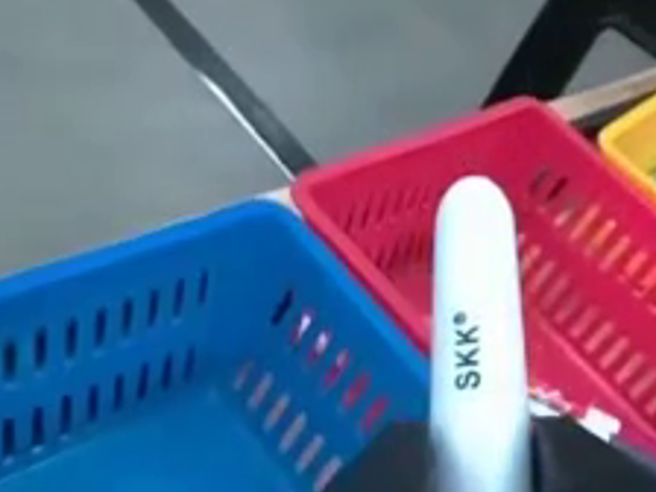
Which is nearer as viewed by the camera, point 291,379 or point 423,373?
point 423,373

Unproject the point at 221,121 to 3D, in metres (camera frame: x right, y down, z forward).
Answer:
(-0.179, -0.211, 1.665)

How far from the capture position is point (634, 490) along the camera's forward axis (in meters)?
0.08

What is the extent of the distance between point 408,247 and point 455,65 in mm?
1818

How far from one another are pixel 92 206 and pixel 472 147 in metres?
1.21

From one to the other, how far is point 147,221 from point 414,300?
1.18 metres

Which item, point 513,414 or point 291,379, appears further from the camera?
point 291,379

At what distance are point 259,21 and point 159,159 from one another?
503 mm

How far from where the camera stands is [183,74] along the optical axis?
1720 millimetres

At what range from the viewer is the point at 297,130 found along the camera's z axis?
5.652ft

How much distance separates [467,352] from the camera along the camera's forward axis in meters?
0.11

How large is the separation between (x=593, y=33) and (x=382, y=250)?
0.23 m

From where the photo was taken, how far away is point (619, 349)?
302 millimetres

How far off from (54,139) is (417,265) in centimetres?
128.7

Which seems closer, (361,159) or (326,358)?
(326,358)

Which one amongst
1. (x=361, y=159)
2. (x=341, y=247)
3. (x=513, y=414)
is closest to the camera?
(x=513, y=414)

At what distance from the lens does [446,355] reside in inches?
4.20

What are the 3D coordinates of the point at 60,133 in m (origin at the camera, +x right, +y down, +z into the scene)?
(-0.412, -0.172, 1.520)

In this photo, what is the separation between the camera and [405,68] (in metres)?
1.99

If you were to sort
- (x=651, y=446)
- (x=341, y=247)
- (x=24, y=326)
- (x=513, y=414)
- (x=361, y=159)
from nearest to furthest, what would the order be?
(x=513, y=414) < (x=24, y=326) < (x=341, y=247) < (x=361, y=159) < (x=651, y=446)

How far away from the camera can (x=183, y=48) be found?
178.0 cm

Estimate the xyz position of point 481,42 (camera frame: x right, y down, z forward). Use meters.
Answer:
(0.354, -0.461, 2.172)

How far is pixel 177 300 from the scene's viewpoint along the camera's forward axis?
226 mm
